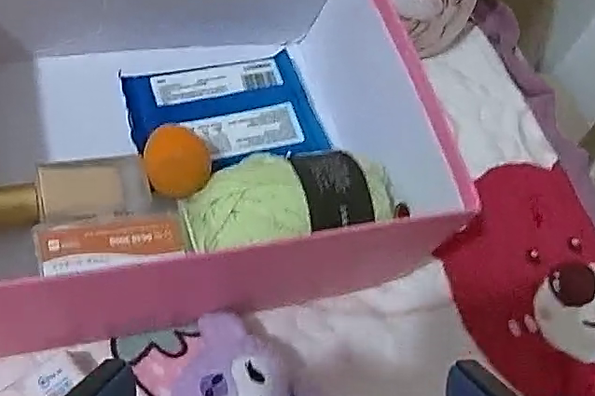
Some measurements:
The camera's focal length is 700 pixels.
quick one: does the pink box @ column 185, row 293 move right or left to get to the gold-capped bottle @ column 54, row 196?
left
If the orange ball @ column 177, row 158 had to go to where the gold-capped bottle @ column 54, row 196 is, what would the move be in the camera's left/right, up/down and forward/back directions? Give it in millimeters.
left: 67 mm, down: 22 mm, back: 24 mm
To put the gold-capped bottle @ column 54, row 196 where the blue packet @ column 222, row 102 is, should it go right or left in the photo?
right
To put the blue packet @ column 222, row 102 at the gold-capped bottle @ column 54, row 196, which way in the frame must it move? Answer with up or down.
down
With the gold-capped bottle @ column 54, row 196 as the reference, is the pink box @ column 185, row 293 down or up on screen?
down
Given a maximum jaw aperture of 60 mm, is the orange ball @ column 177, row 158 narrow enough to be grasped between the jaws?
yes
